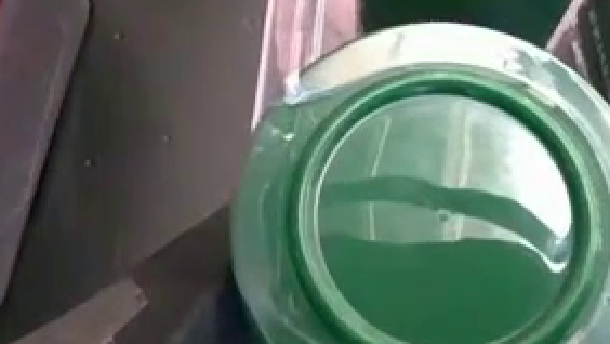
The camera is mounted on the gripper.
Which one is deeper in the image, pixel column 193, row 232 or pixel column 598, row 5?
Pixel column 598, row 5 is further.
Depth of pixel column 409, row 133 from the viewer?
Pixel column 409, row 133 sits about 7.4 centimeters away.
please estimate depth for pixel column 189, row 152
21.2 centimeters from the camera.
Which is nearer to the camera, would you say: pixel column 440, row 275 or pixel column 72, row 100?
Pixel column 440, row 275, it seems.
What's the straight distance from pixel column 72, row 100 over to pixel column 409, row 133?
I get 16.6 centimeters.
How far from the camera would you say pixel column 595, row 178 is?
Close to 7.2 centimeters.
